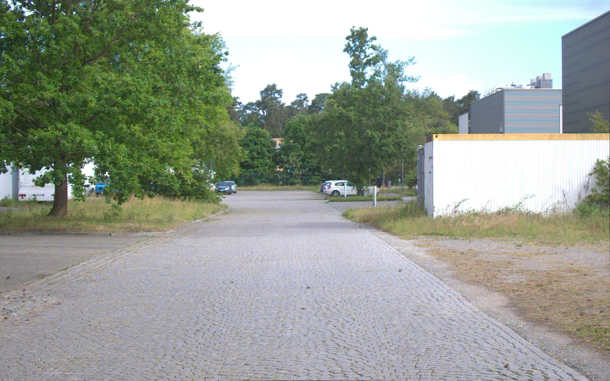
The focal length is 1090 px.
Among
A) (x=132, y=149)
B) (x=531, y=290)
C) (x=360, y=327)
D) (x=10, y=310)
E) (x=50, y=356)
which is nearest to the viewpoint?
(x=50, y=356)

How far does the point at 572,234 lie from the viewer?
26741mm

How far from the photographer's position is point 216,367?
29.2 feet

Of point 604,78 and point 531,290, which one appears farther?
point 604,78

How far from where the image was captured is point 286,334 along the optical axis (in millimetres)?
10564

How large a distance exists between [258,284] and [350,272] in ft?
7.77

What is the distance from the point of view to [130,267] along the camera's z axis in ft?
63.0

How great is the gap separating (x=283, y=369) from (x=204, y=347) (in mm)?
1387

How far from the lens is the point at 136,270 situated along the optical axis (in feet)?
60.5

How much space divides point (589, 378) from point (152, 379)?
3304mm

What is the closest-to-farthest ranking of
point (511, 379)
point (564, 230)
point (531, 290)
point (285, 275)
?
1. point (511, 379)
2. point (531, 290)
3. point (285, 275)
4. point (564, 230)

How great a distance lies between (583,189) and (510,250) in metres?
10.6

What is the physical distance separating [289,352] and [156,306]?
396 centimetres

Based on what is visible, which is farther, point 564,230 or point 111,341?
point 564,230

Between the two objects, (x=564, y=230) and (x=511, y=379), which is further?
(x=564, y=230)

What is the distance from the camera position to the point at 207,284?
1566cm

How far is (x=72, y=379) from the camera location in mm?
8401

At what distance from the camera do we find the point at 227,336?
1062 cm

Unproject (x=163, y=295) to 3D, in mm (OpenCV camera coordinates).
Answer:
(-1835, 1430, 14364)

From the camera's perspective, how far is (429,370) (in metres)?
8.61

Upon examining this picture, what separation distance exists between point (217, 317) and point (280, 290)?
2.75 metres

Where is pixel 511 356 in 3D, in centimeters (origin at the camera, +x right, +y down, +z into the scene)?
(177, 143, 927)

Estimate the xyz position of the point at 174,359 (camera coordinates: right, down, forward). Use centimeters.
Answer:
(-109, 146, 925)
